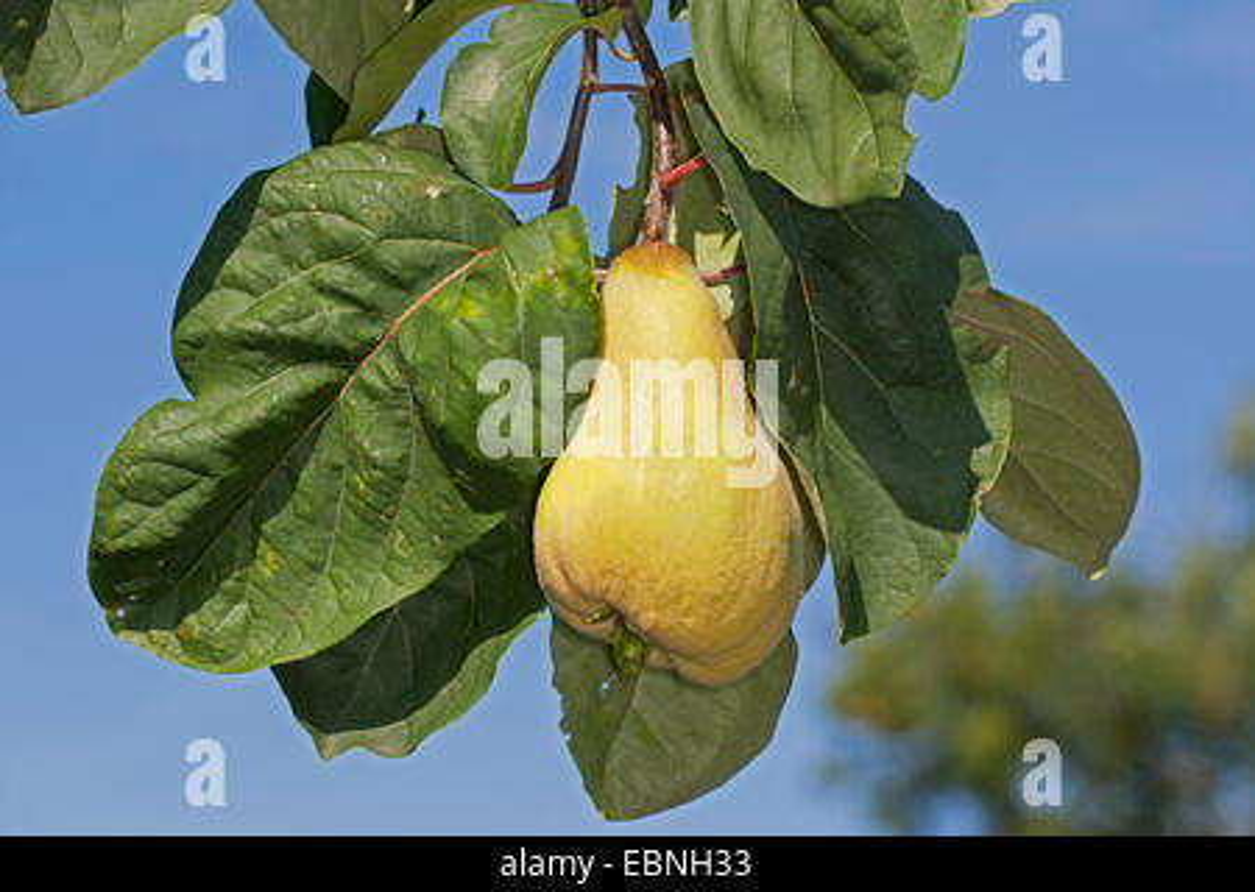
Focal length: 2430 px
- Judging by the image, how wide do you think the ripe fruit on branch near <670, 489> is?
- 5.8 cm
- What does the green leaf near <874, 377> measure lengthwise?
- 12.9 cm
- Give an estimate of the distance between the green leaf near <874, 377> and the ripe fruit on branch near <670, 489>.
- 6.9 cm
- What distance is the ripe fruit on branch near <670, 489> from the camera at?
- 54.3 cm
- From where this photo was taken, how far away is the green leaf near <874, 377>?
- 58.4 cm
